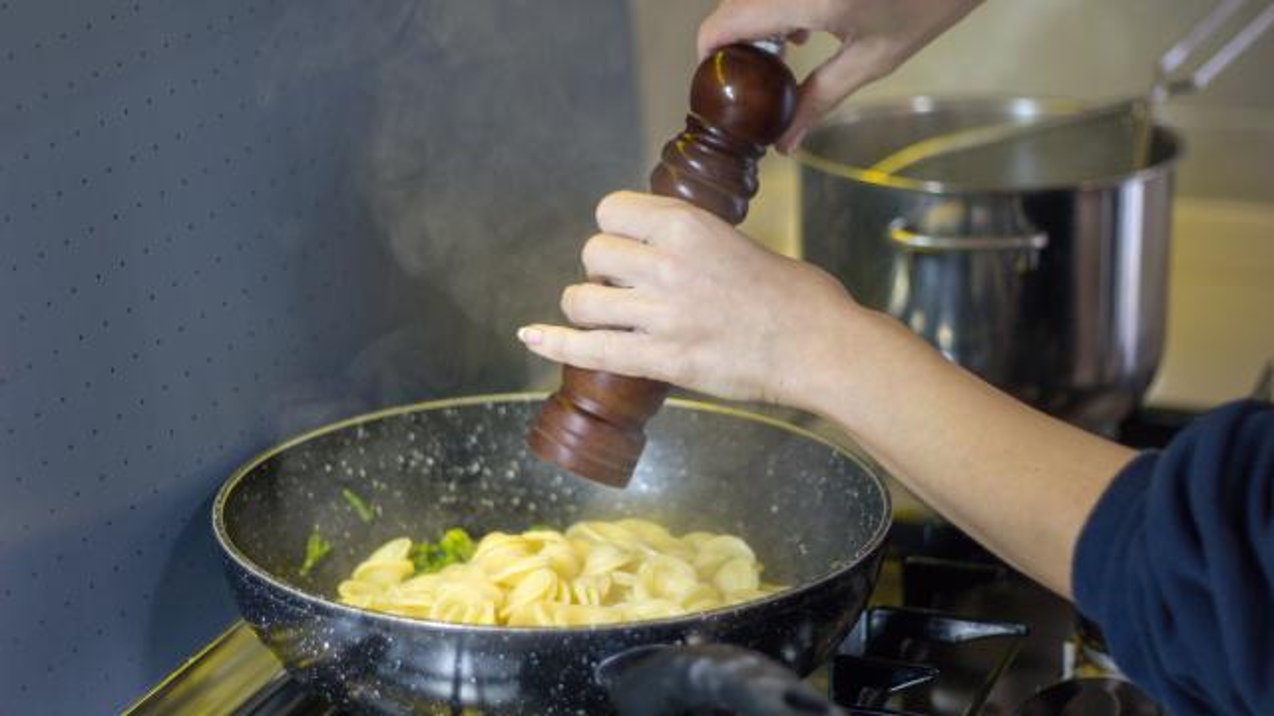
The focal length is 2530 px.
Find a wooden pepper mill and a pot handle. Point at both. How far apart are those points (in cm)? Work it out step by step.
Wooden pepper mill: at (695, 178), depth ≈ 107.3 cm
Pot handle: at (964, 241), depth ≈ 142.4 cm
Difference in the image plane ≈ 16.0 cm
Depth difference = 142.4 - 107.3 = 35.1 cm
Distance = √(difference in the image plane² + depth difference²) = √(16.0² + 35.1²) = 38.6 cm
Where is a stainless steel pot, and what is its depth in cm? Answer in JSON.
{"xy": [1004, 249], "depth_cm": 143.0}
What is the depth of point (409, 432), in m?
1.274
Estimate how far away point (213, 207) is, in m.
1.193
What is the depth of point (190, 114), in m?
1.169
